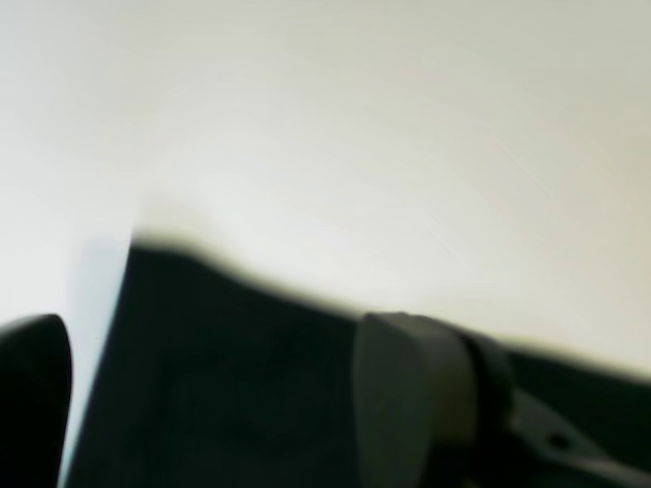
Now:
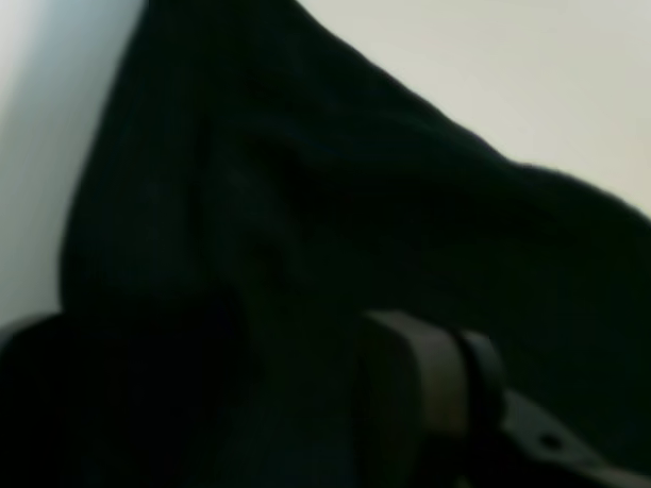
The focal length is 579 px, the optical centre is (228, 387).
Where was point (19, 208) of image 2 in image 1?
out of view
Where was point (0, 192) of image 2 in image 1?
out of view
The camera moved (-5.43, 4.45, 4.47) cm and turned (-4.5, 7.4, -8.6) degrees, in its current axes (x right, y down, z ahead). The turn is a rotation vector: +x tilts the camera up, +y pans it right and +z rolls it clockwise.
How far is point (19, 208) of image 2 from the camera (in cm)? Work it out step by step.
Match in image 1: out of view, so can't triangulate
Depth ≈ 12.6 cm
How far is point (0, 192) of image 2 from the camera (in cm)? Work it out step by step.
Match in image 1: out of view, so can't triangulate
Depth ≈ 12.5 cm
